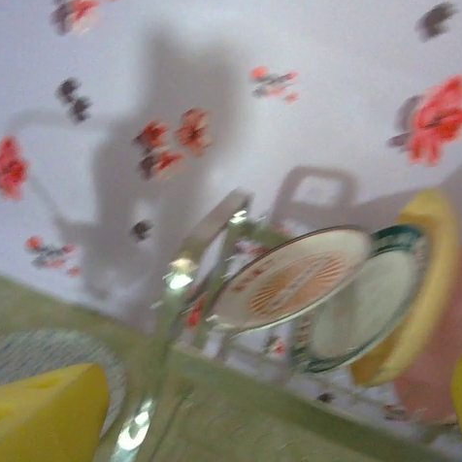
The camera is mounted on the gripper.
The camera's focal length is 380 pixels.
From the hand's current position, the rack @ (x=177, y=286) is to the left.
The rack @ (x=177, y=286) appears at a camera distance of thirty-one centimetres.
